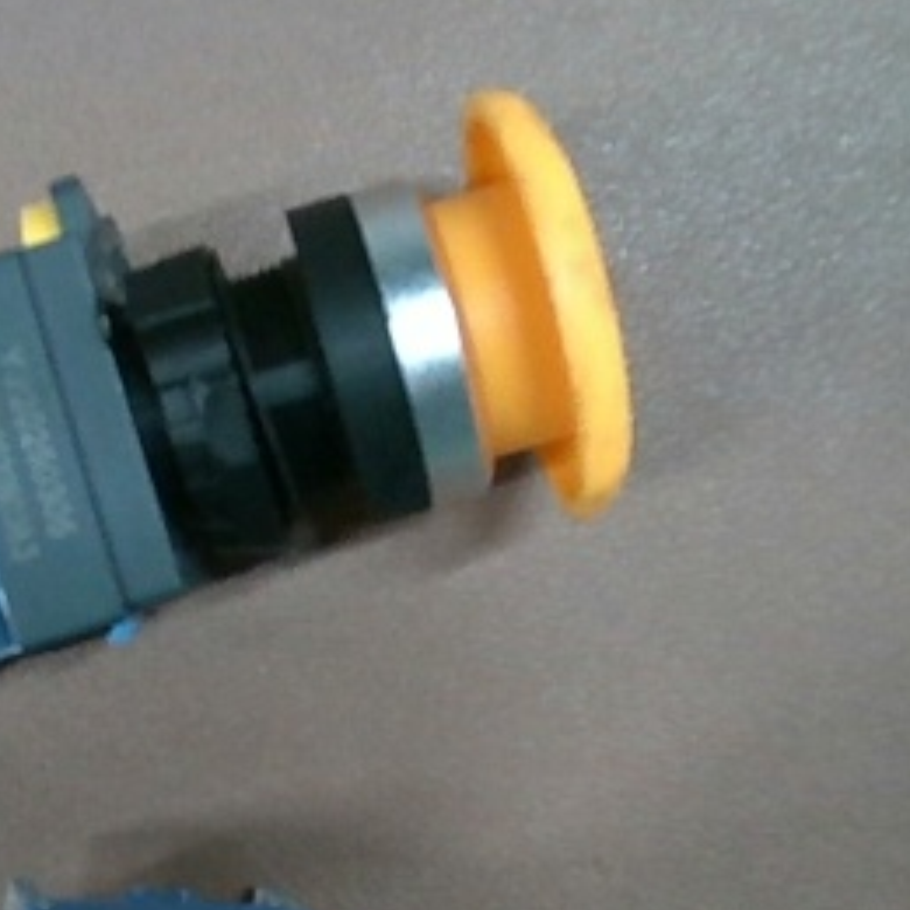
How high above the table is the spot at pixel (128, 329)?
roughly 2.8 cm
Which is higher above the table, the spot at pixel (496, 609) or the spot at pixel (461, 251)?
the spot at pixel (461, 251)
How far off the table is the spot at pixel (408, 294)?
roughly 3.1 cm
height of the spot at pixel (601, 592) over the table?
roughly 0.0 cm
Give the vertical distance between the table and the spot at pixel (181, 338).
roughly 3.1 cm
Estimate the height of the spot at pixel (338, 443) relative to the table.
roughly 2.8 cm
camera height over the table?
roughly 14.4 cm
